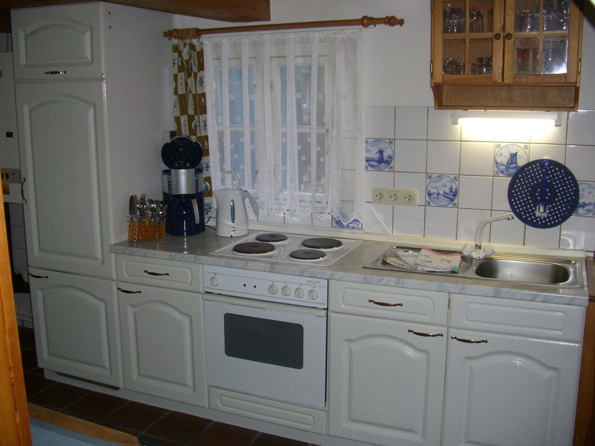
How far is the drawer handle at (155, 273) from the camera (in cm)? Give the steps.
Endpoints: (144, 272), (169, 275)
Physical size ≈ 11.5 cm
Size in pixels = sqrt((169 - 144)^2 + (275 - 272)^2) = 25 px
Focal length ≈ 650 px
Distance = focal length * physical size / size in pixels = 650 * 11.5 / 25 = 299.0 cm
